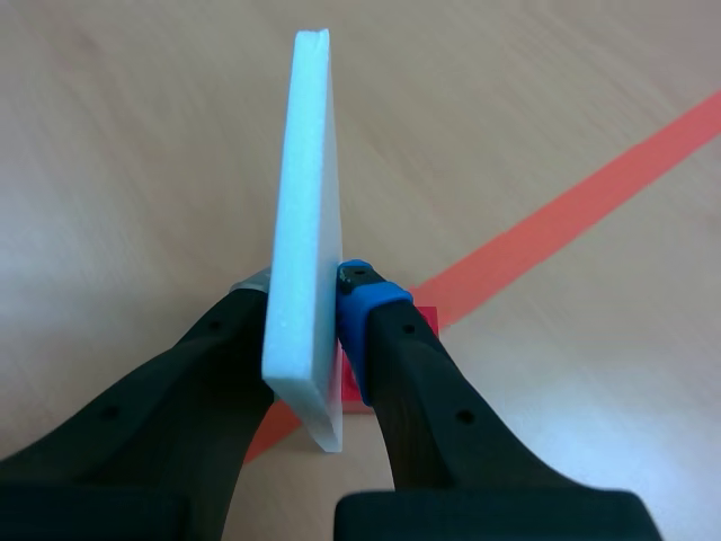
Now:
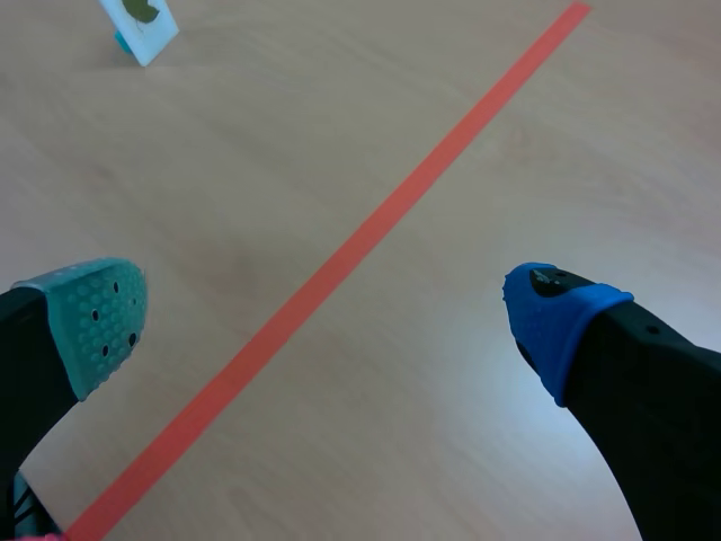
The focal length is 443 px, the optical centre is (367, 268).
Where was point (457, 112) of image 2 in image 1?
[649, 121]
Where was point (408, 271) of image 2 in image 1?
[544, 358]
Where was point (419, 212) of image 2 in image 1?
[575, 259]
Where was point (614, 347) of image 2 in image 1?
on the gripper
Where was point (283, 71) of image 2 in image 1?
out of view
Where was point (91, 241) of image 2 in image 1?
[25, 146]
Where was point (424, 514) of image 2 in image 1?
out of view
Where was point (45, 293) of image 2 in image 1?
on the gripper
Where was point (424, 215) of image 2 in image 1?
[582, 267]
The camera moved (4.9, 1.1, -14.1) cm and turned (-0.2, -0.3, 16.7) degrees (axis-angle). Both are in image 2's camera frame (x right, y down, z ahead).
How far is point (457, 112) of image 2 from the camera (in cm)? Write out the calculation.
Same point in image 1: (649, 121)
Lens distortion: small
Without the rotation = (649, 121) rotated by (0.2, 0.3, -16.7) degrees = (598, 43)
Disparity in x = 598 - 457 = 141 px
Pixels from centre = 598 - 367 = 231 px
Depth = (focal length * move right - pixels from centre * move ahead) / disparity = (443 * 4.9 - 231 * (-14.1)) / 141 = (2170.7 - (-3257.1)) / 141 = 5427.8 / 141 = 38.5 cm
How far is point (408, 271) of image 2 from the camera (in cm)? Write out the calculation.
Same point in image 1: (544, 358)
Lens distortion: small
Without the rotation = (544, 358) rotated by (0.2, 0.3, -16.7) degrees = (565, 302)
Disparity in x = 565 - 408 = 157 px
Pixels from centre = 565 - 367 = 198 px
Depth = (focal length * move right - pixels from centre * move ahead) / disparity = (443 * 4.9 - 198 * (-14.1)) / 157 = (2170.7 - (-2791.8)) / 157 = 4962.5 / 157 = 31.6 cm
